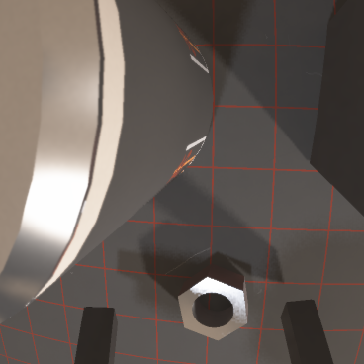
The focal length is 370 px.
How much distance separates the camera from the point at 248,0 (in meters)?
0.126

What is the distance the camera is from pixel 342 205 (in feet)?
0.439

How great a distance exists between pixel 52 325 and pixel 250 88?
0.149 m

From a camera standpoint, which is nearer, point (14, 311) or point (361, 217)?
point (14, 311)

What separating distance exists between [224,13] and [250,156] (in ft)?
0.184

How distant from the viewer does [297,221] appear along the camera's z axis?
13.8cm

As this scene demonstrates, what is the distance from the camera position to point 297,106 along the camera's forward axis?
130 mm

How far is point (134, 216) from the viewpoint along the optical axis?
0.151 meters

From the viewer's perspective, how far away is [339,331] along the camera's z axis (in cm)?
14.4

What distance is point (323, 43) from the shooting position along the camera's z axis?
0.124 meters

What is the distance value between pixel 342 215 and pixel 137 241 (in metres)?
0.084

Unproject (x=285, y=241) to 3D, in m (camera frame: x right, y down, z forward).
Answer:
(0.041, 0.023, 0.141)

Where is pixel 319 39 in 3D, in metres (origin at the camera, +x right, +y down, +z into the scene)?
(0.052, -0.053, 0.124)

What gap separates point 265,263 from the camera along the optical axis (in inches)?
5.67

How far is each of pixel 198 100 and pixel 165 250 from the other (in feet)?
0.247

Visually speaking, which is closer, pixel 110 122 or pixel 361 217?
pixel 110 122
